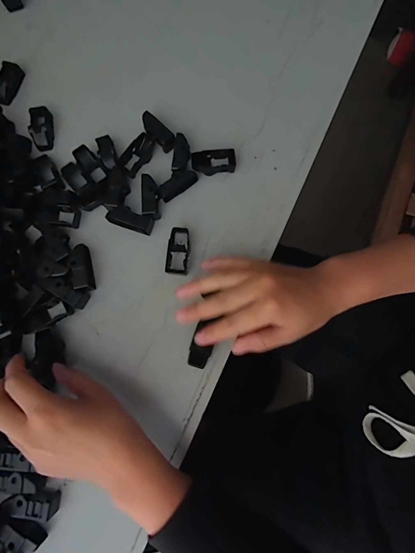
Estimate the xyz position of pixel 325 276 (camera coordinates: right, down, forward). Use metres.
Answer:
(0.114, 0.000, 0.305)

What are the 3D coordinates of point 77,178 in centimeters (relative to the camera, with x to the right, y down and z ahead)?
(-15.2, -11.4, 36.8)

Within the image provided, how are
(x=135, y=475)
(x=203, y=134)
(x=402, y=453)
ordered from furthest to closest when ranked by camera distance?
(x=203, y=134)
(x=402, y=453)
(x=135, y=475)

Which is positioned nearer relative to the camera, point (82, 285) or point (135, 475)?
point (135, 475)

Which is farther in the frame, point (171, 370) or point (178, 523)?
point (171, 370)

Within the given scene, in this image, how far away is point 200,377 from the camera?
32.8cm

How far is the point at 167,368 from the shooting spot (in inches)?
13.06

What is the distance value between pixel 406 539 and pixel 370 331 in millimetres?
227

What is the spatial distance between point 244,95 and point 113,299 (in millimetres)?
293

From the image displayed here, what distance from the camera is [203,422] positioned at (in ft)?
1.283

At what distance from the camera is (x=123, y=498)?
248 mm

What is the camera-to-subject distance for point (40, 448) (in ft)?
0.794

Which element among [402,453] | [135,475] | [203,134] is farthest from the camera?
[203,134]

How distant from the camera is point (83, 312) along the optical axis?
1.122 feet

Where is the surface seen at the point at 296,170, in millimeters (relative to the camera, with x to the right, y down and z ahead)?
(103, -122, 364)

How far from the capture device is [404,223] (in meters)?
0.608

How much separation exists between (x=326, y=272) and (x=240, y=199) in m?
0.128

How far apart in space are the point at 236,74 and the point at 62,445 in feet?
1.407

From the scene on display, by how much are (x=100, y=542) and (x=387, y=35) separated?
56.87 inches

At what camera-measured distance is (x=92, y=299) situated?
1.137 ft

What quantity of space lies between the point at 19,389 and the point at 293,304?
231 millimetres

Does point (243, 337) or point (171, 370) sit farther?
point (171, 370)

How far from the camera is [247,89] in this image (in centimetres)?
38.6
